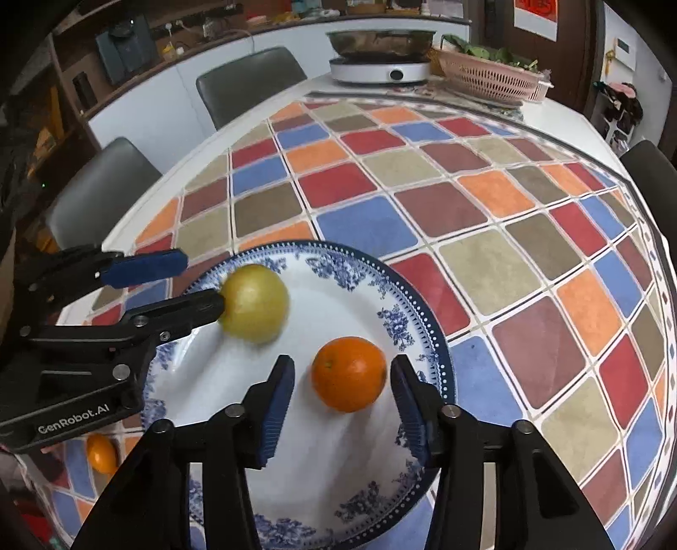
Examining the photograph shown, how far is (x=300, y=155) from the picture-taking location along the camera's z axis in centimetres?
30.1

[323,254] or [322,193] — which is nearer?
[323,254]

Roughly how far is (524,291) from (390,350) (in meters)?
0.118

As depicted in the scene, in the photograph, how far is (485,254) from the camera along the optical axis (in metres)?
0.188

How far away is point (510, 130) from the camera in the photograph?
1.015 feet

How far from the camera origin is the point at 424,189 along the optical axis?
23.6 centimetres

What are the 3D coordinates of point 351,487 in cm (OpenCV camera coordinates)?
(0.5, 10.7, 11.3)

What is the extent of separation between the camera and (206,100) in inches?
19.62

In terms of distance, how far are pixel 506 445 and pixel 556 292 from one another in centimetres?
16.7

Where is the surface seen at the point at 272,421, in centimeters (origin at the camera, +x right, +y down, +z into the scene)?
(-2.4, 4.4, 7.8)

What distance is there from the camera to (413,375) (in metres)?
0.096

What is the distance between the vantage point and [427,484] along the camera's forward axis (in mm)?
101

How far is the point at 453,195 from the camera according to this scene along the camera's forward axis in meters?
0.228

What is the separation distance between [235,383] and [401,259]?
0.491 ft

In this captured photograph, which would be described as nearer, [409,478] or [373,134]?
[409,478]

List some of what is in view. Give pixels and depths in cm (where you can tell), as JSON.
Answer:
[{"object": "loose orange", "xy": [102, 454]}, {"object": "plate", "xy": [406, 322], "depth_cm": 15.6}]

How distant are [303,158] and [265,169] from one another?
0.050m

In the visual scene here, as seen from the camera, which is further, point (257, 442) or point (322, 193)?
point (322, 193)
